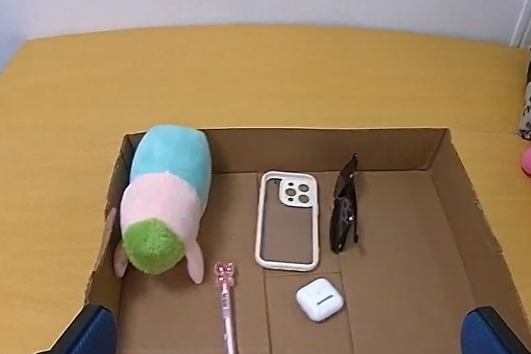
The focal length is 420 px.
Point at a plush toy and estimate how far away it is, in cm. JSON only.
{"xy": [164, 200], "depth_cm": 42.1}
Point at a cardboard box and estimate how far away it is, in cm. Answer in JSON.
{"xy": [425, 258], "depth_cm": 51.3}
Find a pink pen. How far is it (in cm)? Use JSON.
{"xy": [225, 271], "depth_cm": 47.5}
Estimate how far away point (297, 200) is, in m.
0.561
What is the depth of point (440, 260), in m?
0.513
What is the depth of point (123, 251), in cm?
43.6
